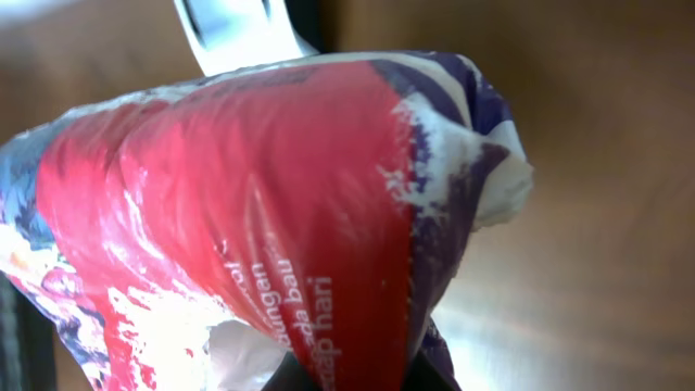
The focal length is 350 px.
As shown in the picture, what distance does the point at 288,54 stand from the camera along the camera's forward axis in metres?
0.229

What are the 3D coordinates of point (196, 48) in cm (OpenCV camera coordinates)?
(-10.6, -10.5, 25.2)

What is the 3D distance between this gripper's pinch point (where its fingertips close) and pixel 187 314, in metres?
0.045

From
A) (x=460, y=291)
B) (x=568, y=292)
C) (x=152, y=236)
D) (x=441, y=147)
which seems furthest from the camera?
(x=460, y=291)

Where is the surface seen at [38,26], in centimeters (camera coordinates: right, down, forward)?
(-41.7, -22.8, 47.7)

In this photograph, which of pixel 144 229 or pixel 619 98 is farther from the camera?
pixel 619 98

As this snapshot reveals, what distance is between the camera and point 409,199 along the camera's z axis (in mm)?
61

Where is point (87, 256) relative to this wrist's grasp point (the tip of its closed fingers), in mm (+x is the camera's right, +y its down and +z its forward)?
(-74, -17, 6)

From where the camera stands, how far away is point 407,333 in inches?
2.44

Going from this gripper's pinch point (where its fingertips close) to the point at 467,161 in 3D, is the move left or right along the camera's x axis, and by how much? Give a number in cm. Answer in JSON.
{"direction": "right", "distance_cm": 2.3}

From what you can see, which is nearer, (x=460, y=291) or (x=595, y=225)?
(x=595, y=225)

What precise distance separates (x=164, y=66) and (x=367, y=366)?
0.395 m

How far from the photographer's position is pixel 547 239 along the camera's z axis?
8.58 inches

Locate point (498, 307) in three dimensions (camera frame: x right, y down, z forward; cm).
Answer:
(10.4, 7.6, 23.5)

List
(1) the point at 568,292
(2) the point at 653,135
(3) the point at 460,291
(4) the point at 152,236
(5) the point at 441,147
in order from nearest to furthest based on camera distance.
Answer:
1. (5) the point at 441,147
2. (4) the point at 152,236
3. (2) the point at 653,135
4. (1) the point at 568,292
5. (3) the point at 460,291

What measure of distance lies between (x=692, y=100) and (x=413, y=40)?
0.518ft

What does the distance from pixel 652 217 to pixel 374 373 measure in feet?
0.705

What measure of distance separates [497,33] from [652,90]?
0.089 metres

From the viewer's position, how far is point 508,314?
23.3 centimetres

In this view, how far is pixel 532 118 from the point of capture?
0.708 feet

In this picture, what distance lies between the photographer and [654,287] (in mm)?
196

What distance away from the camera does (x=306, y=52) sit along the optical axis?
24.2 centimetres

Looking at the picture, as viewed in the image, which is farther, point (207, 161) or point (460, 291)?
point (460, 291)

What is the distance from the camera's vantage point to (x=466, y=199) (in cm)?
6.6

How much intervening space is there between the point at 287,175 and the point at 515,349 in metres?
0.233

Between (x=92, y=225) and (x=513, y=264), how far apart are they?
226 millimetres

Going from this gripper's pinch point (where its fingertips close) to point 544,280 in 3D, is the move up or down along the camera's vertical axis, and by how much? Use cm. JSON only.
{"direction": "down", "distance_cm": 2.0}
